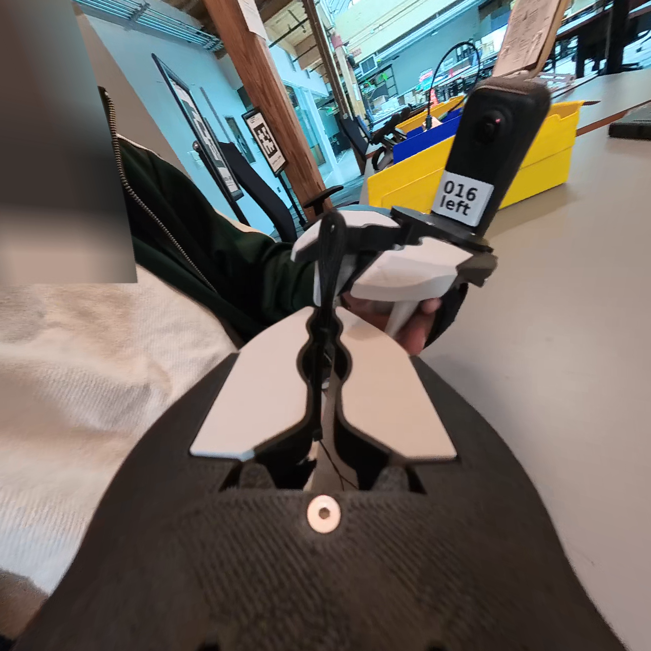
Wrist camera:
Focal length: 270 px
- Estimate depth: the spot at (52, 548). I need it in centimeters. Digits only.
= 14.6
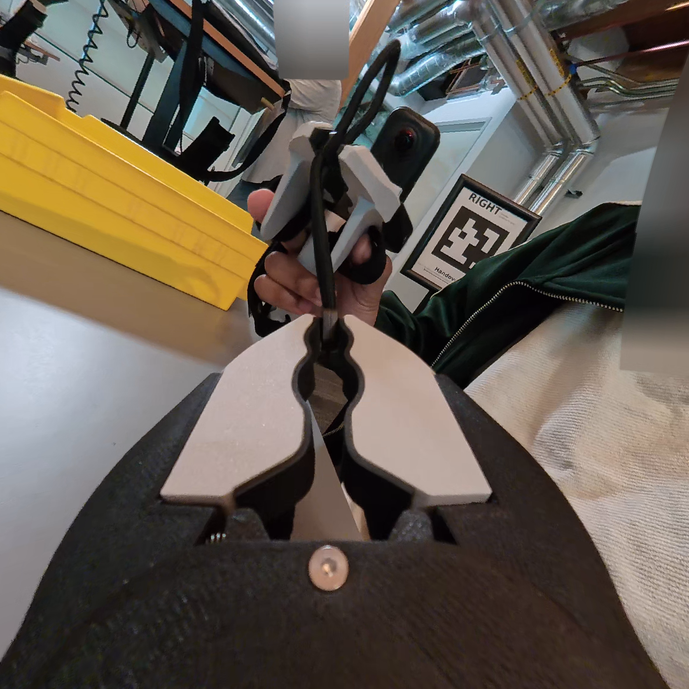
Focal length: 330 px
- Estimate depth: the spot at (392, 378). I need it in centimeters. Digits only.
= 9.3
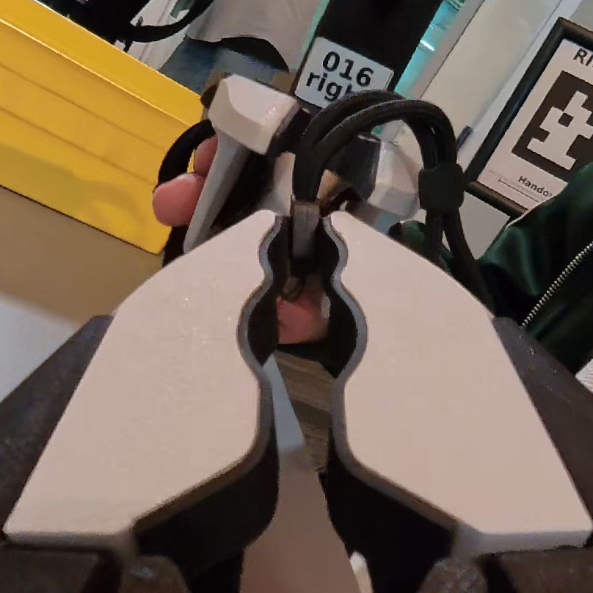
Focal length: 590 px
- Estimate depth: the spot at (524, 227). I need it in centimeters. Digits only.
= 43.3
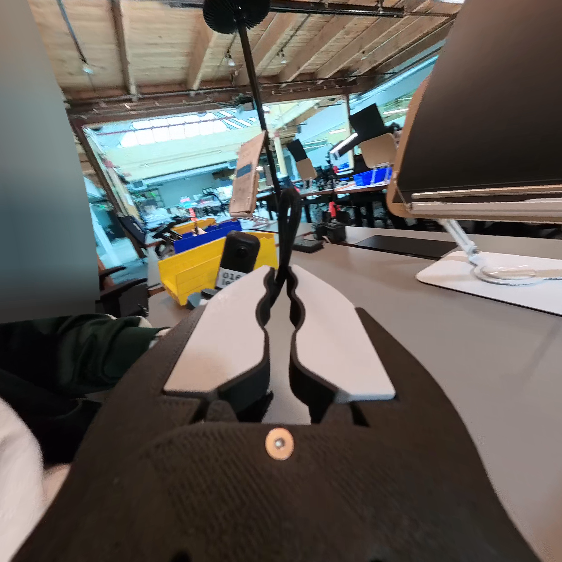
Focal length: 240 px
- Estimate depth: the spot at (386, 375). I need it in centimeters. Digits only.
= 7.0
